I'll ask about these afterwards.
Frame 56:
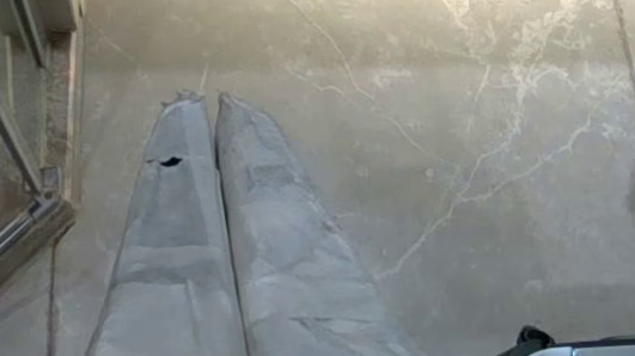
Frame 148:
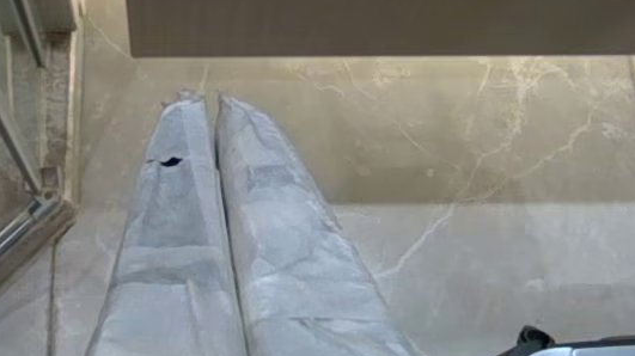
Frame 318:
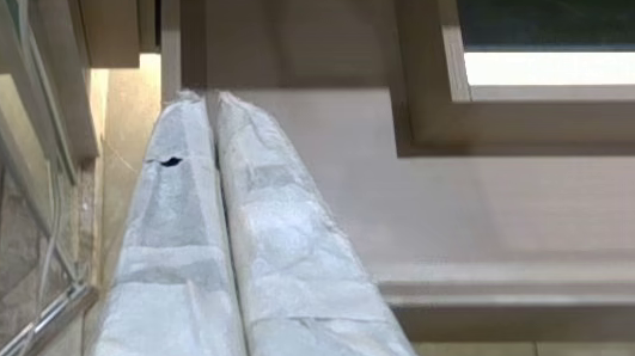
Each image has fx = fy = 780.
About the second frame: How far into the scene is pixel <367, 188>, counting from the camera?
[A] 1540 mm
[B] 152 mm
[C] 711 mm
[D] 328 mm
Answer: C
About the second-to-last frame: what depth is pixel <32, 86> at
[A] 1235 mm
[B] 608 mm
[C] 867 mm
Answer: B
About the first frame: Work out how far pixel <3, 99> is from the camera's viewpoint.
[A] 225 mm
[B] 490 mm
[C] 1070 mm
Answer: B
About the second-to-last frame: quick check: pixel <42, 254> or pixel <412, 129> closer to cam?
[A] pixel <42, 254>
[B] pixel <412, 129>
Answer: A
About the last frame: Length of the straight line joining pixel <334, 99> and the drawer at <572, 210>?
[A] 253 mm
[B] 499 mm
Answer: A
